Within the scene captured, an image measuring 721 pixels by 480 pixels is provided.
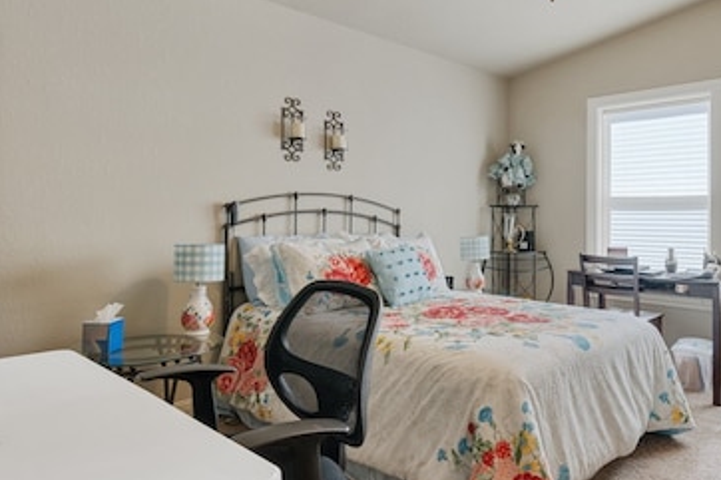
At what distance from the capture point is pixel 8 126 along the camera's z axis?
2.74m

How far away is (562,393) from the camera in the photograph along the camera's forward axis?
6.75 feet

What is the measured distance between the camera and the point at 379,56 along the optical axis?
4.09 meters

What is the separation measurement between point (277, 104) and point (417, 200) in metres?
1.36

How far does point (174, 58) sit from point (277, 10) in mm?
765

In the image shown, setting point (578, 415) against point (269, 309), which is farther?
point (269, 309)

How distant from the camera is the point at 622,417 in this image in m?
2.33

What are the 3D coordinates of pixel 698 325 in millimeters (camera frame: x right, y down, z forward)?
(2577, 655, 3887)

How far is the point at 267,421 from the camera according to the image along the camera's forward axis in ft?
9.36

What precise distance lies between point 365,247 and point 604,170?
233cm

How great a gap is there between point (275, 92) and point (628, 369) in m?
2.62

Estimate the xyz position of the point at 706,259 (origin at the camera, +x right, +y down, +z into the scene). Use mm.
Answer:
(2431, 142, 3557)

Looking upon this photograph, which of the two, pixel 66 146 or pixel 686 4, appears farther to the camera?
pixel 686 4

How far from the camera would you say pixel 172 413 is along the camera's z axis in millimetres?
1179

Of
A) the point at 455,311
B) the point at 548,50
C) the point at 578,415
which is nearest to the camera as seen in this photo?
the point at 578,415

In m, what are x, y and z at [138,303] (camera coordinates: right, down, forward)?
(-1.15, 0.33, 3.17)

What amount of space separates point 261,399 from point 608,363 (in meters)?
1.68

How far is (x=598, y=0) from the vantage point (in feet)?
11.7

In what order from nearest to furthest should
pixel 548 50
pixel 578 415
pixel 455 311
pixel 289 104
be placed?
pixel 578 415 < pixel 455 311 < pixel 289 104 < pixel 548 50

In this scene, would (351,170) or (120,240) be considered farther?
(351,170)

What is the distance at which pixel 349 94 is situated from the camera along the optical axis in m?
3.93

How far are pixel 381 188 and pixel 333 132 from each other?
0.59 meters

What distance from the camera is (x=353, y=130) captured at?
157 inches
